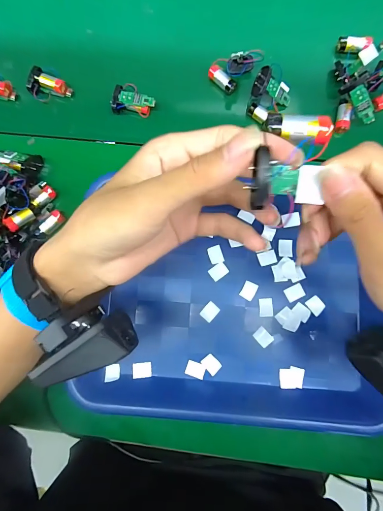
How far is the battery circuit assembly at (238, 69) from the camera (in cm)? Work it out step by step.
Opposite edges: (260, 50), (224, 92)
Actual size ≈ 6.8 cm
Size in the image = √((260 - 224)² + (92 - 50)²) = 55 px
Focal length ≈ 290 px
Distance = focal length · actual size / size in the image = 290 · 6.8 / 55 = 35.9 cm
